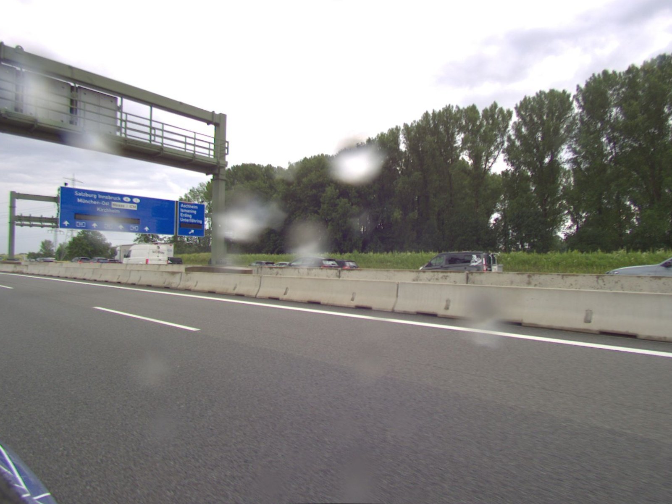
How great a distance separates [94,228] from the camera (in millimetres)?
60537

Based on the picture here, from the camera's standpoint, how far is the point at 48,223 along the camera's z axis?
57.9m

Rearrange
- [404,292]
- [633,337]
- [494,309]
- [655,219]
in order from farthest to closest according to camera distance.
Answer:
[655,219] → [404,292] → [494,309] → [633,337]

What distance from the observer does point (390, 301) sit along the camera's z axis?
1116 centimetres

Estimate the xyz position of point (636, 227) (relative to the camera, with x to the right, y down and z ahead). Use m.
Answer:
(52.52, -4.23, 72.81)

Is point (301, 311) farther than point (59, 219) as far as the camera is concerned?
No

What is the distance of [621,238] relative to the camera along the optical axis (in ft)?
251

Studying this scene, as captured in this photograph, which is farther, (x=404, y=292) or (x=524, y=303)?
(x=404, y=292)

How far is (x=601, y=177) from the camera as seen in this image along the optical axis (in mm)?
74588

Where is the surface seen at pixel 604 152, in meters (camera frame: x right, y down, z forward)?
(46.90, -16.93, 72.73)

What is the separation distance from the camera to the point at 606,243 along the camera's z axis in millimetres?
74797

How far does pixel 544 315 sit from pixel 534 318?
21 cm

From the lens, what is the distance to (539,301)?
870 cm

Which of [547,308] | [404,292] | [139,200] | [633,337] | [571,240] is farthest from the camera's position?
[571,240]

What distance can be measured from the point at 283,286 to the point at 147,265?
26250 mm

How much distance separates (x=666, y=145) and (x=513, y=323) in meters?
78.3

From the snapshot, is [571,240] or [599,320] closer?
[599,320]

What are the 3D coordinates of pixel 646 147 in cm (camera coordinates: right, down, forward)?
(5251, -1724, 7037)

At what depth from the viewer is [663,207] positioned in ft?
229

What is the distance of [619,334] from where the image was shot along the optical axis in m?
7.70

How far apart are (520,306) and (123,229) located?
65530mm

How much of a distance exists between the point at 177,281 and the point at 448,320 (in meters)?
13.9

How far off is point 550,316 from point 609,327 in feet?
3.35
